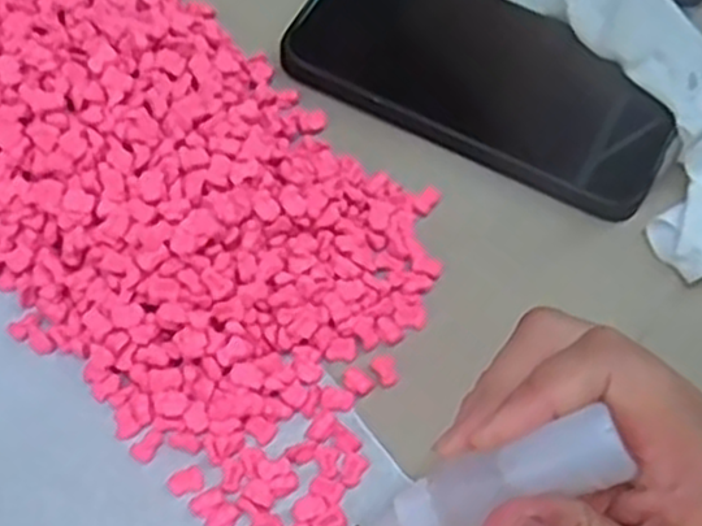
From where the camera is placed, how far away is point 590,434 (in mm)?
228

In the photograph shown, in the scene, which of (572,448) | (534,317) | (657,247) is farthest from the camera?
(657,247)

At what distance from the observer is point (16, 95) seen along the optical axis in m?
0.350

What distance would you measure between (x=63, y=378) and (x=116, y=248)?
0.169ft

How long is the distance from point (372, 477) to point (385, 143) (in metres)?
0.151

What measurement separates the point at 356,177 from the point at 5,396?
0.158 meters

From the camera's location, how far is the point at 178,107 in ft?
1.179

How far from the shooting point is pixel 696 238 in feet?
1.209

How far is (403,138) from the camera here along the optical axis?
40.3 cm

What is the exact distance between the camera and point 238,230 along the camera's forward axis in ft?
1.130

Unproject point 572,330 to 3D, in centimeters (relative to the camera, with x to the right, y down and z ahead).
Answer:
(5.8, 1.8, 24.9)

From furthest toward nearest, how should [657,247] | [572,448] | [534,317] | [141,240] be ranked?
[657,247]
[141,240]
[534,317]
[572,448]

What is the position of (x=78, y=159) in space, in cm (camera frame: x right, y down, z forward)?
(-9.9, -3.7, 34.3)

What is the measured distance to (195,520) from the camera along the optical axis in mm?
309

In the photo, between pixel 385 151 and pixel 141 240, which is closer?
pixel 141 240

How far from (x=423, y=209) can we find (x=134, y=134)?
116 millimetres

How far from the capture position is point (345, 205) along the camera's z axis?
364 millimetres

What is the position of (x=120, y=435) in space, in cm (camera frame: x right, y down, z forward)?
(-8.2, 6.2, 32.4)

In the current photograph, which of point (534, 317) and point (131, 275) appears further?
point (131, 275)

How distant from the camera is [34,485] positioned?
31.4 centimetres

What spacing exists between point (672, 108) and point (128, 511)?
271 mm

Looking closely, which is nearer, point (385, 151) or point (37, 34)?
point (37, 34)
